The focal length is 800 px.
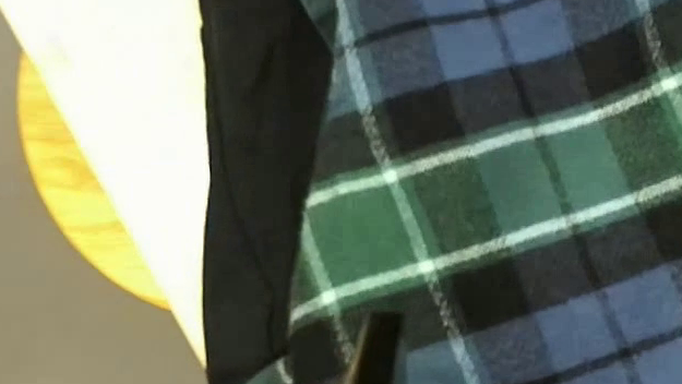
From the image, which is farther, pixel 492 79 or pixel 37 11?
pixel 37 11

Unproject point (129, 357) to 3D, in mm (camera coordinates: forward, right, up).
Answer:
(1676, -414, -333)

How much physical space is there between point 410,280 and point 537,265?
0.035m

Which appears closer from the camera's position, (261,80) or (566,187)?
(566,187)

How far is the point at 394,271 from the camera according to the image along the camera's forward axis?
0.718ft

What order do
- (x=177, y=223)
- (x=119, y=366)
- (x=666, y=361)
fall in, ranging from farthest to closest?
(x=119, y=366), (x=177, y=223), (x=666, y=361)

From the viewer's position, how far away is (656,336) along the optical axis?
0.676 ft

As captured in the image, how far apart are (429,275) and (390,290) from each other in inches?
0.46

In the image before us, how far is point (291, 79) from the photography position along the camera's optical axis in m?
0.311

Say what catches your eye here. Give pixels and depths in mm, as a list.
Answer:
- plaid flannel shirt [569, 174]: 216 mm

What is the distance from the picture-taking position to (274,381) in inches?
12.61

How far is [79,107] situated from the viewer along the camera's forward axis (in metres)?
0.369

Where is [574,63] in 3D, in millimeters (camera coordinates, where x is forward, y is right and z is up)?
(220, 65, 36)

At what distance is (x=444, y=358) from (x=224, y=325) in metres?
0.159

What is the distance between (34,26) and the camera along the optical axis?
36.8 cm

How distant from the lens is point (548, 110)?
22.0 centimetres

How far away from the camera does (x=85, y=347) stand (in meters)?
1.706

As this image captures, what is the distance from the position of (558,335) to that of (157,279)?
0.718 ft
